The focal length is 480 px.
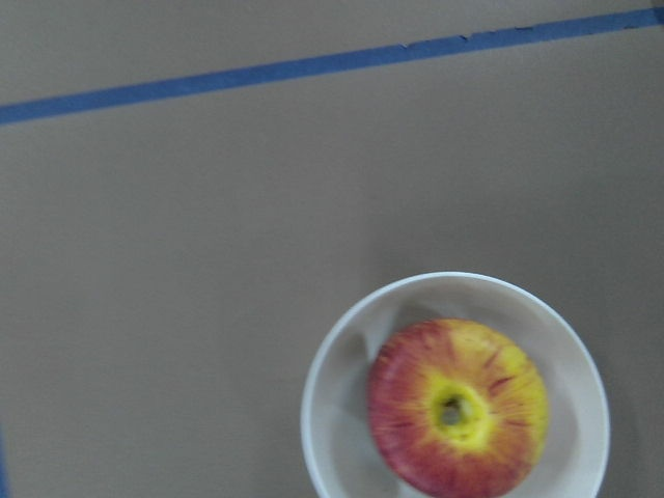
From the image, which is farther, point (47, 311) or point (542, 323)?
point (47, 311)

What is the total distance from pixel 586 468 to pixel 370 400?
0.096 meters

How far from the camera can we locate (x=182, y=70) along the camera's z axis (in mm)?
246

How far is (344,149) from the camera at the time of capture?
0.799 feet

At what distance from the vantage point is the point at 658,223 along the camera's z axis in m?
0.243

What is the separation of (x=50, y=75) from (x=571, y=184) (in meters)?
0.271

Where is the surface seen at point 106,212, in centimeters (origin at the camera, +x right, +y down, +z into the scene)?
(-11.2, -1.9, 23.9)

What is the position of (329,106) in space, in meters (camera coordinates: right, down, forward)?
(-0.001, -0.074, 0.245)

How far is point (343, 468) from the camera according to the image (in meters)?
0.206

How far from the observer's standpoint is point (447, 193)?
0.796 ft

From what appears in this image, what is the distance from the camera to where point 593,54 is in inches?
9.86

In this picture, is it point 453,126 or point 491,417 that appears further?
point 453,126

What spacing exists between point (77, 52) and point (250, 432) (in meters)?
0.210

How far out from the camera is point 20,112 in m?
0.243

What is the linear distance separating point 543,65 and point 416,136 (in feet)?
0.251

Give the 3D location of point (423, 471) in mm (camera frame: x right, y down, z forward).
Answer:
(37, 89, 194)

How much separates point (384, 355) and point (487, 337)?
44 mm

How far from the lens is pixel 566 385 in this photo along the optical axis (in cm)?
21.2

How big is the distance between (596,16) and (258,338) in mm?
242

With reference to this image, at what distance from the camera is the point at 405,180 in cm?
24.3

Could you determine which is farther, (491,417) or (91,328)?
(91,328)
